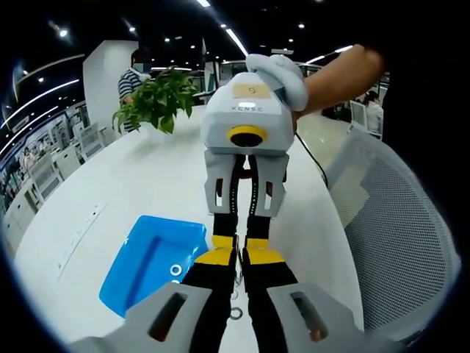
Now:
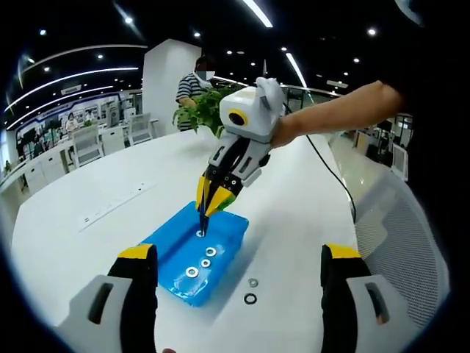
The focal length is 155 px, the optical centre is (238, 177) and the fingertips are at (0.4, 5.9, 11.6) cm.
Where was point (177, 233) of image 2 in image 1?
[138, 256]
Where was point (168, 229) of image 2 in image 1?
[128, 254]
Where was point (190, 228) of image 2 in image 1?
[149, 246]
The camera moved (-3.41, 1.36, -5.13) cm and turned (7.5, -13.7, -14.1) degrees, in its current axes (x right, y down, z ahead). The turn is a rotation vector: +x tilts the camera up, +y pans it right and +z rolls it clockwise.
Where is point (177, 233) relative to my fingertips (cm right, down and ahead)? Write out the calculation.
In image 1: (138, 256)
Lens distortion: too large to triangulate
Depth ≈ 25.7 cm
Right of the camera ≈ -11.2 cm
Down from the camera ≈ 10.3 cm
From the fingertips = (right, down, depth) - fingertips = (-11.2, 10.3, 25.7) - (0.4, 5.9, 11.6) = (-11.6, 4.4, 14.1) cm
Would closing now pinch that exact spot? no
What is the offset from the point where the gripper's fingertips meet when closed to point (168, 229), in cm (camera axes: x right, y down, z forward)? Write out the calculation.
In image 1: (128, 254)
Lens distortion: too large to triangulate
Depth ≈ 23.7 cm
Right of the camera ≈ -12.0 cm
Down from the camera ≈ 9.0 cm
From the fingertips = (right, down, depth) - fingertips = (-12.0, 9.0, 23.7) - (0.4, 5.9, 11.6) = (-12.4, 3.1, 12.1) cm
Would closing now pinch that exact spot? no
